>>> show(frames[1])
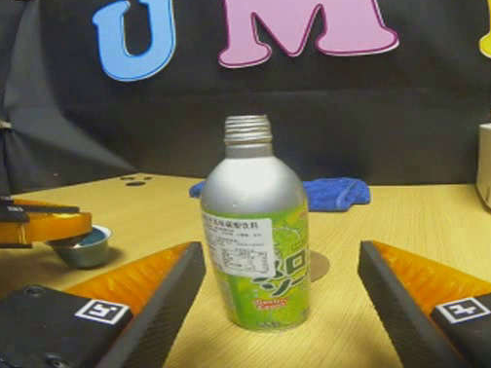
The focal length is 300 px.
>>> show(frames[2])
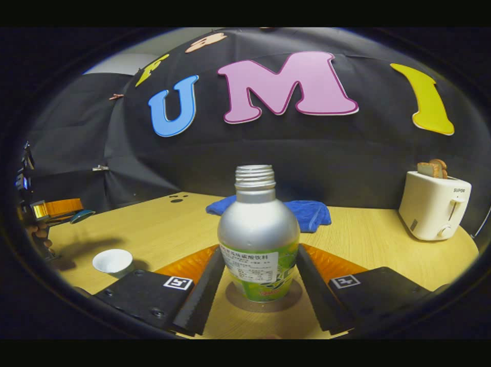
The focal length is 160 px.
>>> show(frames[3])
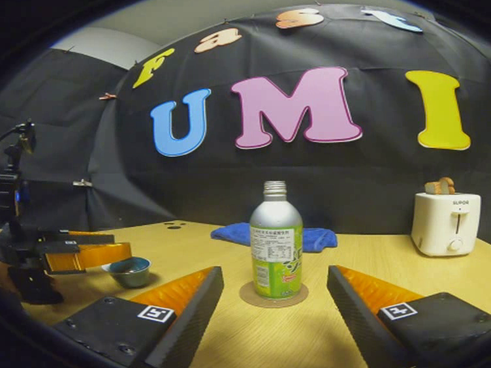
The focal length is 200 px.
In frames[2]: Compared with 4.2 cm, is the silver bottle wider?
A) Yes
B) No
A) Yes
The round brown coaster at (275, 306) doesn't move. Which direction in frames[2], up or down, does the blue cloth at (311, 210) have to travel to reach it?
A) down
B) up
A) down
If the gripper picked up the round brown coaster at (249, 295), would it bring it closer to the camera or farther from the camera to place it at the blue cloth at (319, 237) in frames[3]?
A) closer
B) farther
B) farther
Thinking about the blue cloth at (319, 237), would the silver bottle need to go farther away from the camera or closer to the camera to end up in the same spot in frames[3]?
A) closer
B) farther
B) farther
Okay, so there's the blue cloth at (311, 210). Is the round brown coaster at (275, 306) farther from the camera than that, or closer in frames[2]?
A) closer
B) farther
A) closer
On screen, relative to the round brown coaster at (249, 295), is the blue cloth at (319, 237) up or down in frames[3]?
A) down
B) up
B) up
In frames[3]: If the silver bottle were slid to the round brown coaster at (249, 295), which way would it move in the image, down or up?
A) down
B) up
A) down
